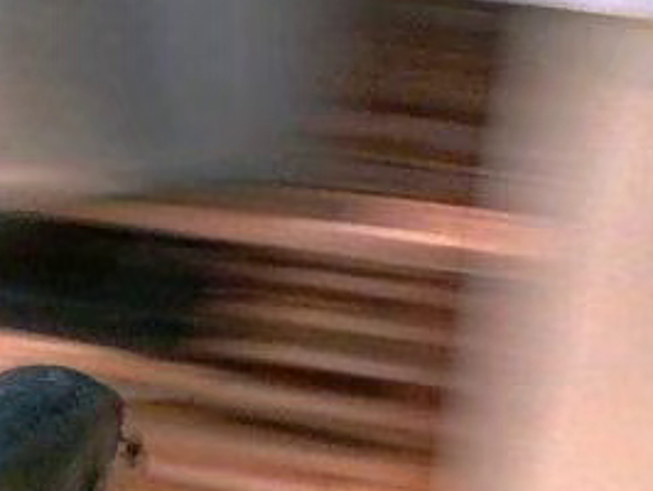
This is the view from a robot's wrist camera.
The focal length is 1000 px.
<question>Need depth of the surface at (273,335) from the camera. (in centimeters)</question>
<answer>78.7 cm.</answer>
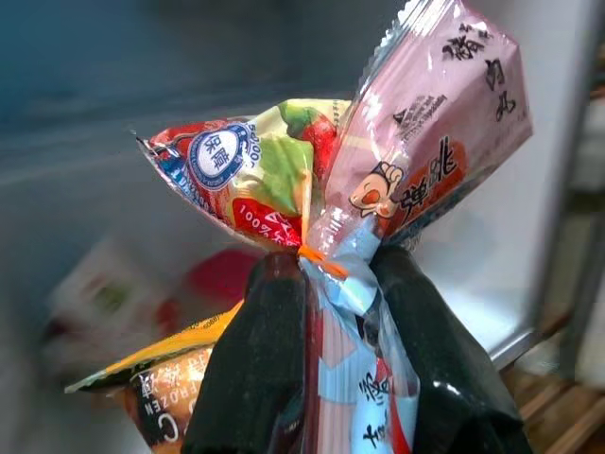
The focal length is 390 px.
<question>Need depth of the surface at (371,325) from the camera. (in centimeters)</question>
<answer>6.8 cm.</answer>
